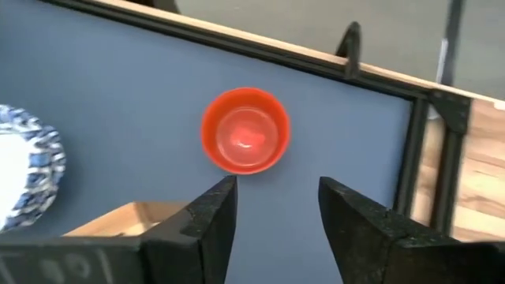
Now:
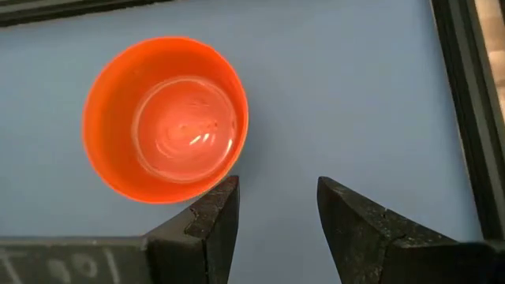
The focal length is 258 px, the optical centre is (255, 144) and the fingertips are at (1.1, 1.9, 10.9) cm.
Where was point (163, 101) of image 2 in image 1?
[239, 118]
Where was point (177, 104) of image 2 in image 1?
[246, 122]
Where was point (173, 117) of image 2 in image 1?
[242, 129]
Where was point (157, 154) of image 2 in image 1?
[227, 145]
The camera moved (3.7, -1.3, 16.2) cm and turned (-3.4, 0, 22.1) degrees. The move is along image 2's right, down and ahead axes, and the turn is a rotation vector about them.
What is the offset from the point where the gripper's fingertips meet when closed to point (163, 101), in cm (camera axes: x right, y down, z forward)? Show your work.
Same point in image 1: (239, 118)
Lens distortion: small
With the camera's turn undone = (239, 118) rotated by (3.4, 0, -22.1) degrees = (227, 111)
Shift in x = 227 − 163 = 64 px
Pixels from centre = 227 − 255 = -28 px
Depth = (focal length × move right − pixels from centre × move ahead) / shift = (258 × 3.7 − (-28) × 16.2) / 64 = (954.6 − (-453.6)) / 64 = 1408.2 / 64 = 22.0 cm
Right of the camera = (x − centre x) × depth / focal length = (163 − 255) × 22.0 / 258 = -7.8 cm
Down from the camera = (y − centre y) × depth / focal length = (101 − 144) × 22.0 / 258 = -3.7 cm
Offset = (right, down, depth) − fingertips = (-7.8, -3.7, 22.0) − (1.1, 1.9, 10.9) = (-8.9, -5.6, 11.1) cm
Would the fingertips close on that exact spot? no
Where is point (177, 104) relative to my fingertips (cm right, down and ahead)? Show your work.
Same point in image 1: (246, 122)
Lens distortion: small
With the camera's turn undone = (246, 122) rotated by (3.4, 0, -22.1) degrees = (235, 112)
Shift in x = 235 − 177 = 58 px
Pixels from centre = 235 − 255 = -20 px
Depth = (focal length × move right − pixels from centre × move ahead) / shift = (258 × 3.7 − (-20) × 16.2) / 58 = (954.6 − (-324)) / 58 = 1278.6 / 58 = 22.0 cm
Right of the camera = (x − centre x) × depth / focal length = (177 − 255) × 22.0 / 258 = -6.7 cm
Down from the camera = (y − centre y) × depth / focal length = (104 − 144) × 22.0 / 258 = -3.4 cm
Offset = (right, down, depth) − fingertips = (-6.7, -3.4, 22.0) − (1.1, 1.9, 10.9) = (-7.8, -5.3, 11.1) cm
Would the fingertips close on that exact spot? no
